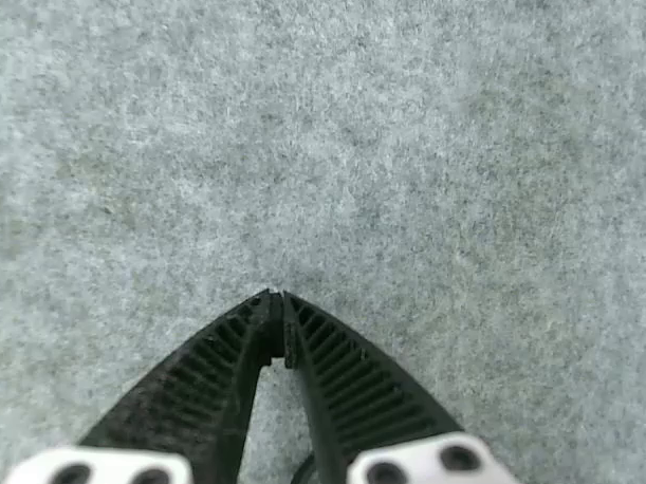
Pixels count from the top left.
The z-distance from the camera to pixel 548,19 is 14.5cm.
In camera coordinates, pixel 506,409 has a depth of 14.0cm.
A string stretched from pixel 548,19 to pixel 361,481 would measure 14.0cm.
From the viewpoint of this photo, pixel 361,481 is 7.4cm away.
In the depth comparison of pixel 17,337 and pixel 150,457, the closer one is pixel 150,457.
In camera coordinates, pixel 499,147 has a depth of 14.3cm.
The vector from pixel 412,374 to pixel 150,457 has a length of 8.2cm.
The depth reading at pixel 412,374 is 13.9cm.
